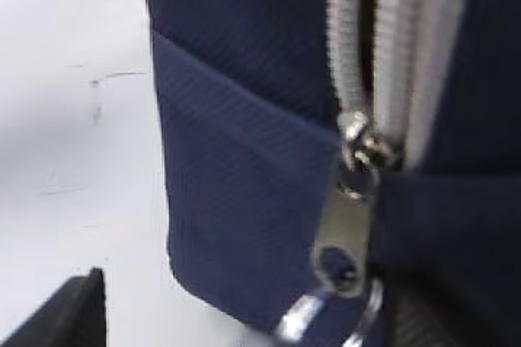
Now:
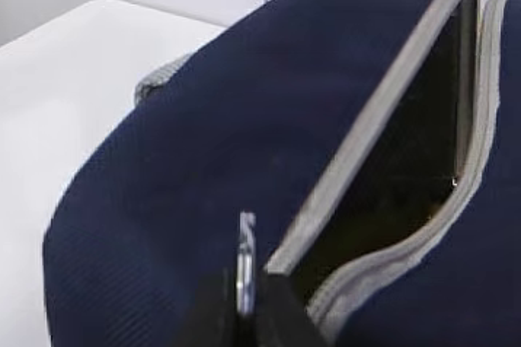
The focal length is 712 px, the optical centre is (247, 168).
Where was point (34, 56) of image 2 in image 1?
out of view
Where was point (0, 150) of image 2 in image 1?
out of view
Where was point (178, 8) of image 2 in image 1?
out of view
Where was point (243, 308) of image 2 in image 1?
on the gripper
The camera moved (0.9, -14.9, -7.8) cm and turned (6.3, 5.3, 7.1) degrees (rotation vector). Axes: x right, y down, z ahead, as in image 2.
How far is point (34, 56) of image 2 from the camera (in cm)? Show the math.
Match in image 1: out of view, so can't triangulate
Estimated depth ≈ 72.1 cm
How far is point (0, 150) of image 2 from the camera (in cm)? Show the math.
Match in image 1: out of view, so can't triangulate
Estimated depth ≈ 60.0 cm
